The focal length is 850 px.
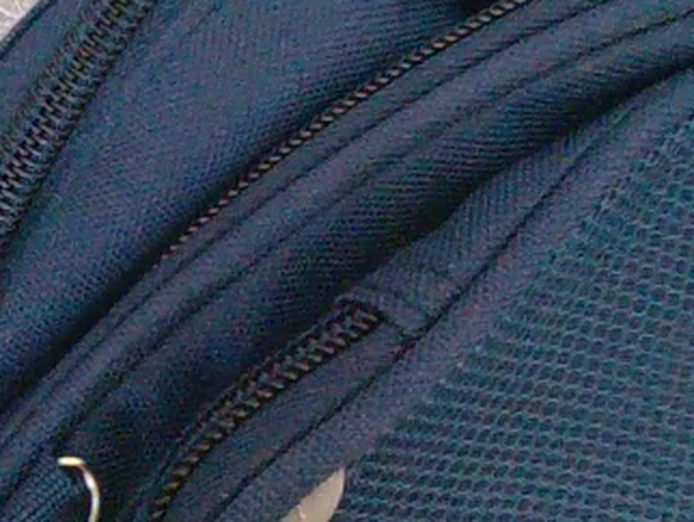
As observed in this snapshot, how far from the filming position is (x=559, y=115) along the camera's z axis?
0.349ft

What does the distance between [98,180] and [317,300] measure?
1.18 inches

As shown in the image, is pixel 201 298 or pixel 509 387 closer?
pixel 201 298

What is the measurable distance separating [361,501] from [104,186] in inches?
2.19

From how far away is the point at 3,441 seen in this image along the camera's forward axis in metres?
0.093

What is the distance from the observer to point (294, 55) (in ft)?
0.338

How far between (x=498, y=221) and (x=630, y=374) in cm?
5.5

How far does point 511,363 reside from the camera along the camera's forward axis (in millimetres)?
129

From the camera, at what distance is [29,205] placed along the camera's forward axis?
3.81 inches

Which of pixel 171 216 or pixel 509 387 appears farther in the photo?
pixel 509 387

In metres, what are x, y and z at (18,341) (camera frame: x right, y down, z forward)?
(-0.038, 0.009, 0.094)

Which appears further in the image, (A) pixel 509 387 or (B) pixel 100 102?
(A) pixel 509 387

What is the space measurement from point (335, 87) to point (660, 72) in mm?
39

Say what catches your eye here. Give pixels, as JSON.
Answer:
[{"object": "small metal ring", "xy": [52, 512]}]

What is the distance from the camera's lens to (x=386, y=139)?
9.9cm

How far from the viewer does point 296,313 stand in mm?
102

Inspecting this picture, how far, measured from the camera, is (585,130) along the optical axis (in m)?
0.104

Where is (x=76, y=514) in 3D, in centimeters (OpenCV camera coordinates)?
(-3.1, 2.9, 9.2)
